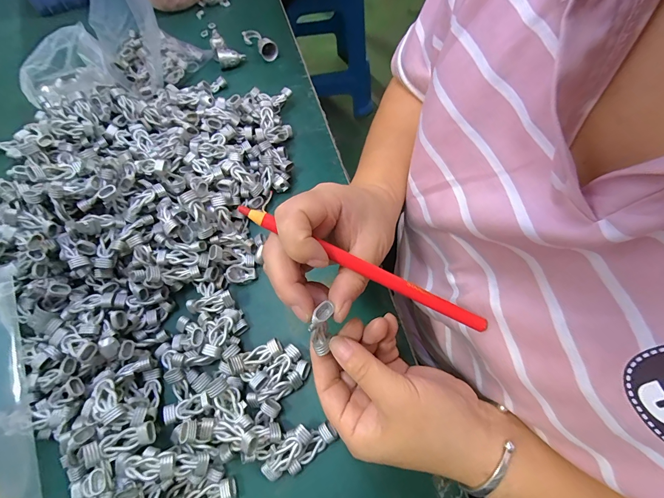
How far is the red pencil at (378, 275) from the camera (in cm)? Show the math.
Opposite edges: (238, 207), (487, 327)
Physical size parallel to the image plane ≈ 17.1 cm
Apparent size = √((487 − 238)² + (327 − 207)²) = 276 px
Focal length ≈ 330 px
Distance from the camera = focal length × physical size ÷ apparent size = 330 × 17.1 ÷ 276 = 20.4 cm
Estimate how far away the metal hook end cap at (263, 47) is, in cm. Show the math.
Opposite edges: (243, 31), (275, 59)
Physical size parallel to the image plane ≈ 6.1 cm
Apparent size = √((275 − 243)² + (59 − 31)²) = 43 px
Distance from the camera = focal length × physical size ÷ apparent size = 330 × 6.1 ÷ 43 = 46.8 cm
